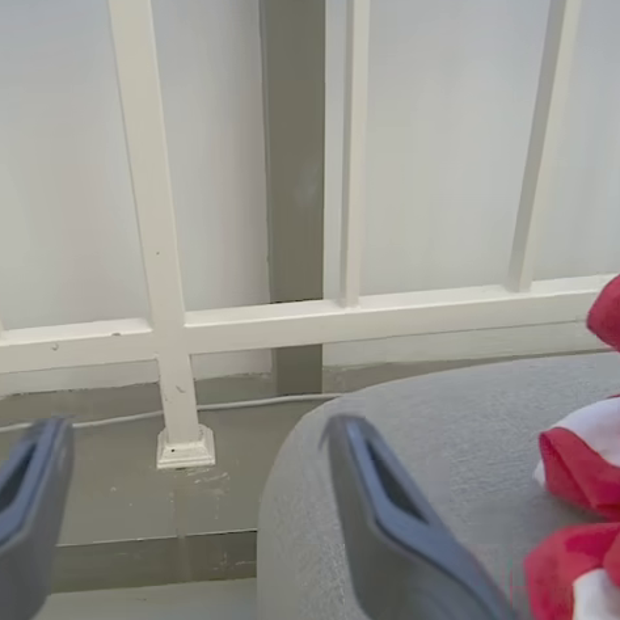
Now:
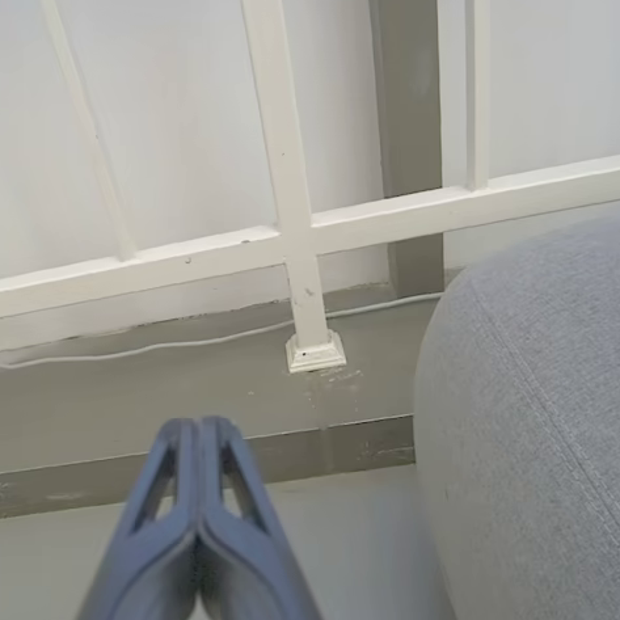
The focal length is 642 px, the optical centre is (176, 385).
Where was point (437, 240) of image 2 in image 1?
[313, 348]
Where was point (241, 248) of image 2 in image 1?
[111, 341]
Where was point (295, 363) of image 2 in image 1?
[163, 459]
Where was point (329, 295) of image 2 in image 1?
[207, 386]
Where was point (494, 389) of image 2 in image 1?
[314, 569]
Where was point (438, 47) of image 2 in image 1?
[323, 160]
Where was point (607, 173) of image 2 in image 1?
[469, 305]
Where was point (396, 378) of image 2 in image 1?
[259, 486]
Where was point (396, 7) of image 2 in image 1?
[285, 116]
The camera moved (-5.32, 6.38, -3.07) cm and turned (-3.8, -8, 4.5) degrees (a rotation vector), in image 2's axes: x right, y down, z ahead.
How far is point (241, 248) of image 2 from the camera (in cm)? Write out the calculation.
In image 1: (111, 341)
Lens distortion: small
Corrected for the turn = (111, 341) rotated by (3.8, 8, -4.5) degrees = (196, 300)
Shift in y = 300 - 248 = 52 px
Pixels from centre = 300 - 385 = -85 px
Depth = (focal length * move down - pixels from centre * move ahead) / shift = (642 * 6.38 - (-85) * (-3.07)) / 52 = (4095.96 - 260.95) / 52 = 3835.01 / 52 = 73.8 cm
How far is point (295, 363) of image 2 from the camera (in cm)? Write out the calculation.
In image 1: (163, 459)
Lens distortion: small
Corrected for the turn = (163, 459) rotated by (3.8, 8, -4.5) degrees = (257, 414)
Shift in y = 414 - 363 = 51 px
Pixels from centre = 414 - 385 = 29 px
Depth = (focal length * move down - pixels from centre * move ahead) / shift = (642 * 6.38 - 29 * (-3.07)) / 51 = (4095.96 - (-89.03)) / 51 = 4184.99 / 51 = 82.1 cm
